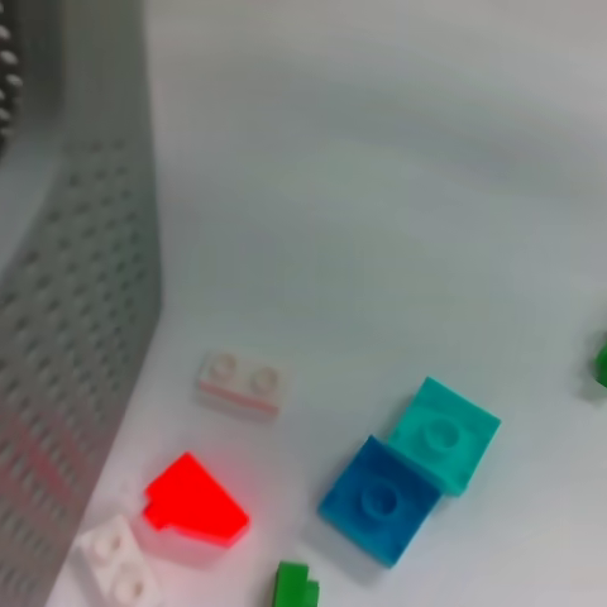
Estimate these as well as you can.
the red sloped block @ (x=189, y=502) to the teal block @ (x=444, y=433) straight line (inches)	3.7
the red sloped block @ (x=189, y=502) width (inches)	0.8
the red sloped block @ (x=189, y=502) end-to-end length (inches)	1.2
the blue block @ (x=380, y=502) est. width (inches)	1.2
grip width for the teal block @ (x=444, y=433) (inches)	1.2
